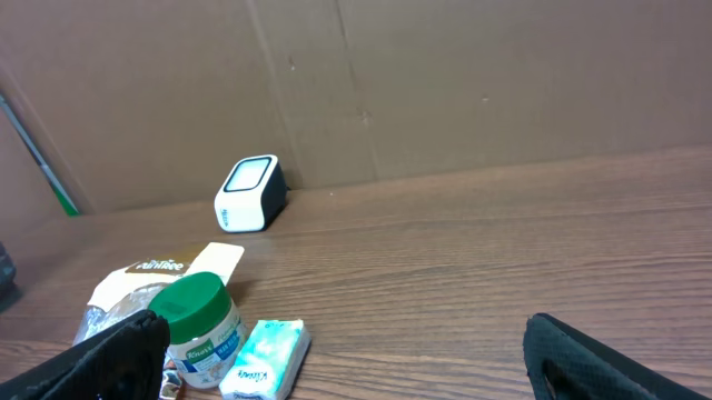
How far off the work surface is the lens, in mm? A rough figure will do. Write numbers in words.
two hundred fifty-six millimetres
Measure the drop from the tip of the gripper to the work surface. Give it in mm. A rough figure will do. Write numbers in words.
one hundred eighty-six millimetres
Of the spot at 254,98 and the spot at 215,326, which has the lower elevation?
the spot at 215,326
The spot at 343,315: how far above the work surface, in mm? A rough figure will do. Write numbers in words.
zero millimetres
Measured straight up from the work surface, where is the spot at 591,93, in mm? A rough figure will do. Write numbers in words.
ninety-seven millimetres
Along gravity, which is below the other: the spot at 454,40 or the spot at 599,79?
the spot at 599,79
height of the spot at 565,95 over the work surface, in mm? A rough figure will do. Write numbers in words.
ninety-nine millimetres
